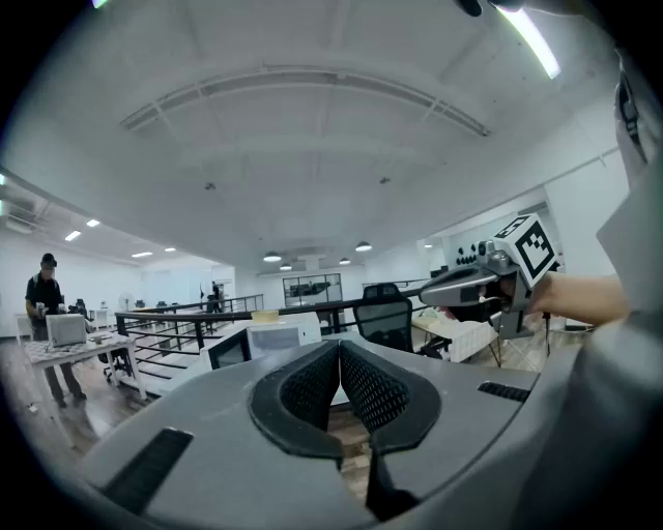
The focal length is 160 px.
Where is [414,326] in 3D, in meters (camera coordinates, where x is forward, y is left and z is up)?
(1.312, -0.740, -0.586)

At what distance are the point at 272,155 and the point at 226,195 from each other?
55.23 inches

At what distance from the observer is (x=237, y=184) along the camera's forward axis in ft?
8.796

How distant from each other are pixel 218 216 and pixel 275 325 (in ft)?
12.088

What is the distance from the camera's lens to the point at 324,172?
9.215ft

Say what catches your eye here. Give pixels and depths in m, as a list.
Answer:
- microwave (271,341): 1.024 m

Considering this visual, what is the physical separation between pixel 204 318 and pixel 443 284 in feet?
6.047

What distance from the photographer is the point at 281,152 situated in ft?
7.537

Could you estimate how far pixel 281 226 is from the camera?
425.5cm

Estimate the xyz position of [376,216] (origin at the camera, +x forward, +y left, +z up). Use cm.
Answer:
(423.6, -116.1, 132.5)

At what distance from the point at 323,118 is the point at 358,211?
7.945 feet

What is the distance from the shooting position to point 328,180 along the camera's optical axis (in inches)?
118.60

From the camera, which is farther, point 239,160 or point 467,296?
point 239,160

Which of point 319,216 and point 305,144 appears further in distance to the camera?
point 319,216

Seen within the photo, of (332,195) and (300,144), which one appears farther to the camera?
(332,195)

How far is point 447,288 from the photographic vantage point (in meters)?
0.180

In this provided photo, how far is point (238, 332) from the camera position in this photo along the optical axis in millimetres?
695

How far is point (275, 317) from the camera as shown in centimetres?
92.9
